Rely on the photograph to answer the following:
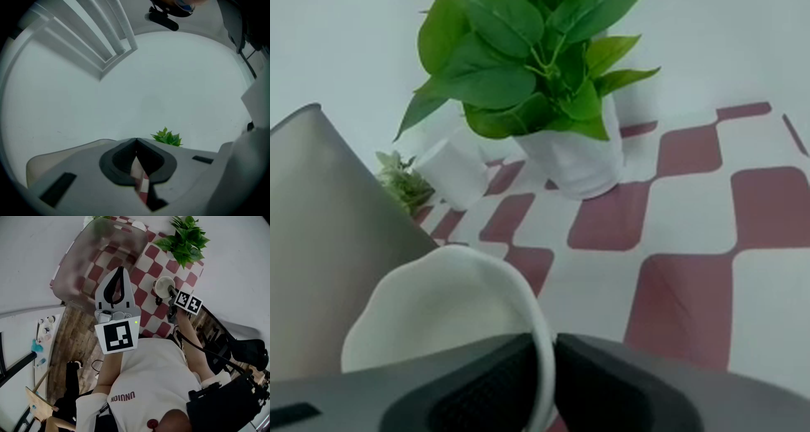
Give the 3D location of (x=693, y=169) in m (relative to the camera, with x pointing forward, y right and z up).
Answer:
(0.208, 0.143, 0.043)

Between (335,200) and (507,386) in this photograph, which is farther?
(335,200)

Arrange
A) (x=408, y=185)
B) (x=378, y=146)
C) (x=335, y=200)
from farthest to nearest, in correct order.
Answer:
(x=378, y=146) > (x=408, y=185) > (x=335, y=200)

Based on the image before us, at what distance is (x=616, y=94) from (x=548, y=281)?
247mm

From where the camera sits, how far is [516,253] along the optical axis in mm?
253

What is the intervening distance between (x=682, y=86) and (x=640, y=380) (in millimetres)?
311

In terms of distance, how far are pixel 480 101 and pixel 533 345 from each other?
14.8 cm

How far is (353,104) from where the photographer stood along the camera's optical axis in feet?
1.818

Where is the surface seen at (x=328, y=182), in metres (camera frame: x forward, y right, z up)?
(0.184, -0.189, 0.029)

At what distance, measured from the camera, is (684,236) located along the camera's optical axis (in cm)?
17.0

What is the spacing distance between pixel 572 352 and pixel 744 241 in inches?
5.54

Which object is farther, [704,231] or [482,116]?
[482,116]

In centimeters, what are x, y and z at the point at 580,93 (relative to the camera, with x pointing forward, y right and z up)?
(17.1, 2.9, 9.1)

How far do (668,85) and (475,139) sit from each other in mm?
343

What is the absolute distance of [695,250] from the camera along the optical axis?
15.8cm

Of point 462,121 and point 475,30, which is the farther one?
point 462,121

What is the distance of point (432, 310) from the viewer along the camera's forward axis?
13.5 centimetres

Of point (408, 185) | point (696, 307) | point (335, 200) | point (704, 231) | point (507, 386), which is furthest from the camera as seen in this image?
point (408, 185)

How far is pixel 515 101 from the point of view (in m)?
0.159

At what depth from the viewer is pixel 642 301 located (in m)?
0.155

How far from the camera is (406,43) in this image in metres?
0.353

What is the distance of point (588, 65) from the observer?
0.552 feet

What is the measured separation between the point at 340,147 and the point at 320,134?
0.077 feet
